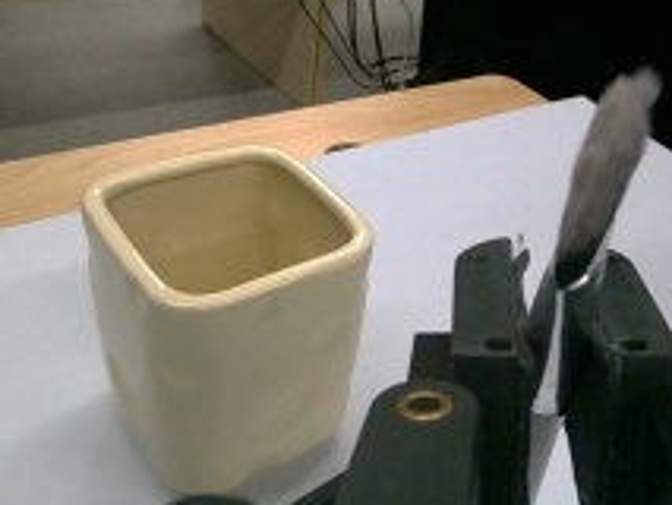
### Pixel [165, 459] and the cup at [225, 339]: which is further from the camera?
Pixel [165, 459] is further away.

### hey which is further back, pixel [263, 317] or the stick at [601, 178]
Pixel [263, 317] is the farther one.

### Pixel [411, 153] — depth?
Around 50.9cm.

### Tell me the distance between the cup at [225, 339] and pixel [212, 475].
My estimate is 7.0cm.

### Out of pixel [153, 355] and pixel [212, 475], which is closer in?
Pixel [153, 355] is nearer the lens.

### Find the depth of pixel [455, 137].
About 53.6cm from the camera.

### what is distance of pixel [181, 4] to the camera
Maybe 228.2cm.

